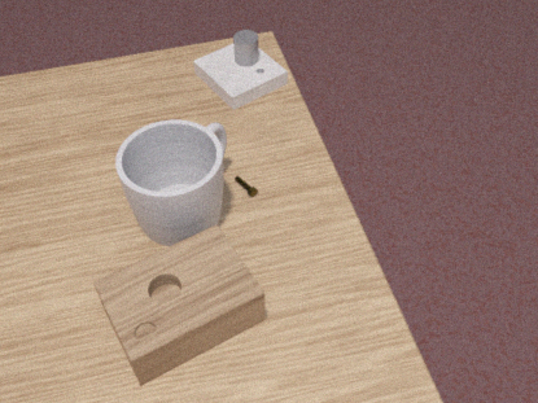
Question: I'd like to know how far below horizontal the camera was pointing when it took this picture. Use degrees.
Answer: 50°

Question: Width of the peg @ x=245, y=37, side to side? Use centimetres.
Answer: 3 cm

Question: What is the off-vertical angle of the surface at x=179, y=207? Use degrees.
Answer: 2°

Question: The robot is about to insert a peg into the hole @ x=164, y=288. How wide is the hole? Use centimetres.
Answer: 3 cm

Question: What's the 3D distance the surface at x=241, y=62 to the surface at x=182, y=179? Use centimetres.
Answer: 18 cm

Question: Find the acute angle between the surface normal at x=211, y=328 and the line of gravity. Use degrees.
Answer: 89°

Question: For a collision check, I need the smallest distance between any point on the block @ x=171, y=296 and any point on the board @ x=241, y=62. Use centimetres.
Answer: 19 cm

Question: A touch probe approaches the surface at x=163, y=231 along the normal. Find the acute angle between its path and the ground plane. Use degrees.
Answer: 7°

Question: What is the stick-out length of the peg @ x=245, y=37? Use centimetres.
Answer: 3 cm

